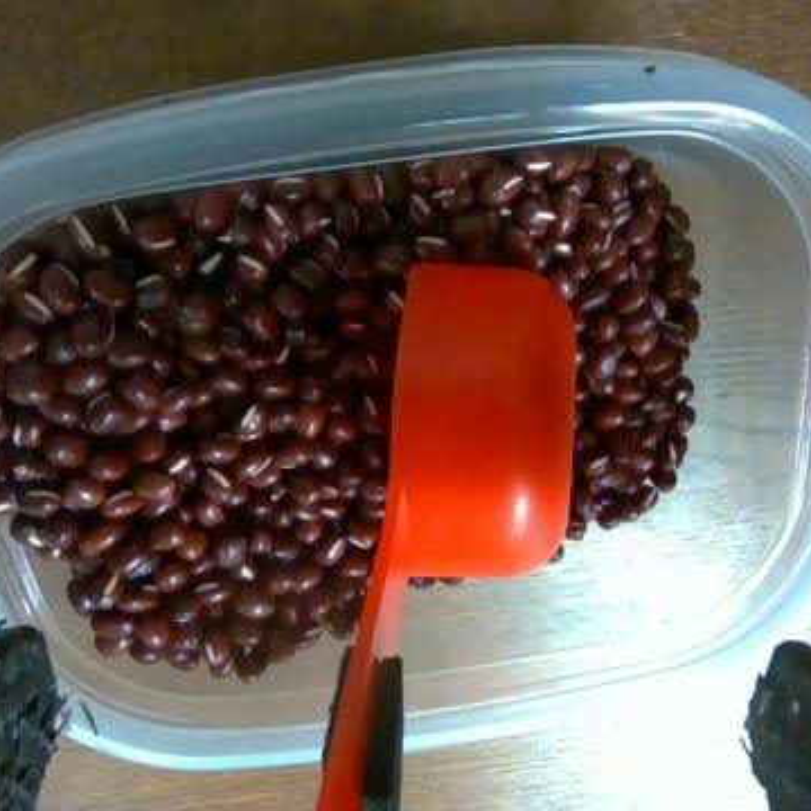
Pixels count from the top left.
[request] With depth held fixed, what translation aligns the gripper with the scoop? [centimeters] No need to be exact.
[reply] right: 1, up: 2
[request] How far is the container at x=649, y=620 from my fingertips? [centimeters] No need to be exact. Digits only.
[reply] 16
[request] Distance from the jaw tips to the scoop along the approach axis? [centimeters] No need to be exact. Digits only.
[reply] 4
